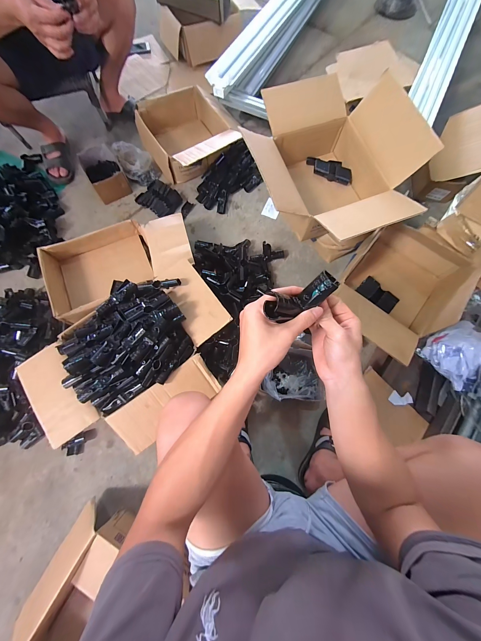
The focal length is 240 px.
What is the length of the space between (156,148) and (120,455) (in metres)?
1.131

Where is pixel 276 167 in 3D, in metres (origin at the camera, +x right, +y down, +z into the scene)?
(0.102, -0.435, 0.682)

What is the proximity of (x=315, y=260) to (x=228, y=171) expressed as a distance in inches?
20.28

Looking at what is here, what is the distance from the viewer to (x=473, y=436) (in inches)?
26.93

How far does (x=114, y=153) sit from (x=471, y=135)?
4.664ft

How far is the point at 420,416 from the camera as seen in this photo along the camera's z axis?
769mm

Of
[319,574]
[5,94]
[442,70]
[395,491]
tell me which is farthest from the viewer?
[442,70]

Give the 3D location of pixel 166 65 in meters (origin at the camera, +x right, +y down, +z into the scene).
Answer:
(-0.388, -1.338, 1.259)

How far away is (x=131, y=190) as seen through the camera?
40.13 inches

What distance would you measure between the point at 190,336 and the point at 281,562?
521 millimetres

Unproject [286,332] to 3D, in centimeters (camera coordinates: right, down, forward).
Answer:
(5.9, 1.6, 31.2)

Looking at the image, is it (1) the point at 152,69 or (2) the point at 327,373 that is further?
(1) the point at 152,69

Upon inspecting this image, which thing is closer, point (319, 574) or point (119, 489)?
point (319, 574)

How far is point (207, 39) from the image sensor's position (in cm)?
117.6

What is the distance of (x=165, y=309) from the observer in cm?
66.4

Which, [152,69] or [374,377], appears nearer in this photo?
[374,377]

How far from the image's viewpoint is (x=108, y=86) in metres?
1.010

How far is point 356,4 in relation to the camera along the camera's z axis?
1.380m

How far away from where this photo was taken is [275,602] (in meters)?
0.242

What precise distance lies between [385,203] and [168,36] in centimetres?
152.5

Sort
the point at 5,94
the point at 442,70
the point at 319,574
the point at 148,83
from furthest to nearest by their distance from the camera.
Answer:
the point at 148,83
the point at 442,70
the point at 5,94
the point at 319,574

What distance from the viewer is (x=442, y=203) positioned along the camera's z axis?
38.32 inches

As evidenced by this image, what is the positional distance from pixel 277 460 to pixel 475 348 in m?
0.662
